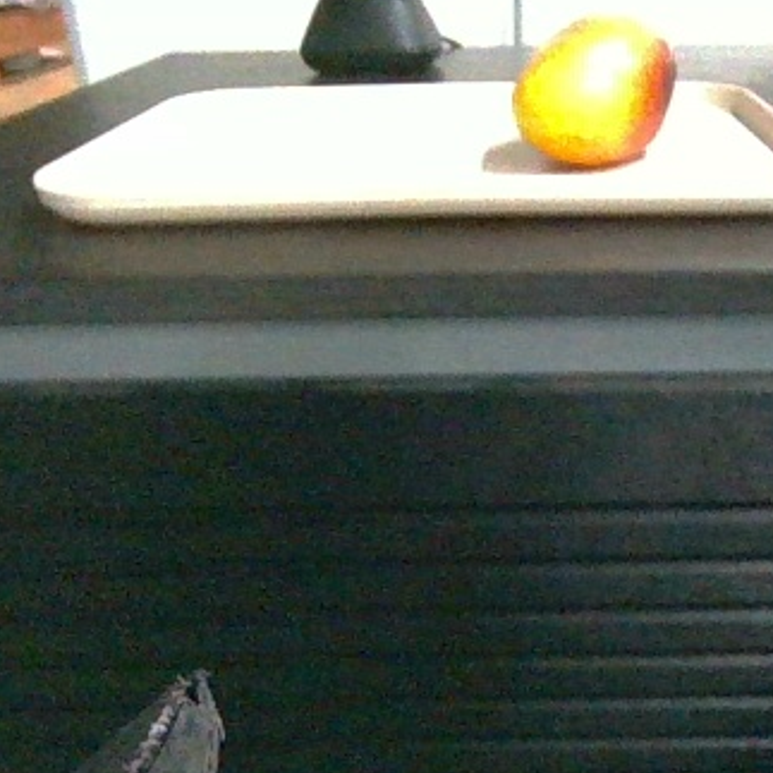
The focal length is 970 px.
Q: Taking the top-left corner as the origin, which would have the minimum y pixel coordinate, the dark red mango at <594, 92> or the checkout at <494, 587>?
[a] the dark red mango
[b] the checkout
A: [a] the dark red mango
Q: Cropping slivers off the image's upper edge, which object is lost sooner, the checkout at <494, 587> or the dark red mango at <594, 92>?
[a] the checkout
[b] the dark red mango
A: [b] the dark red mango
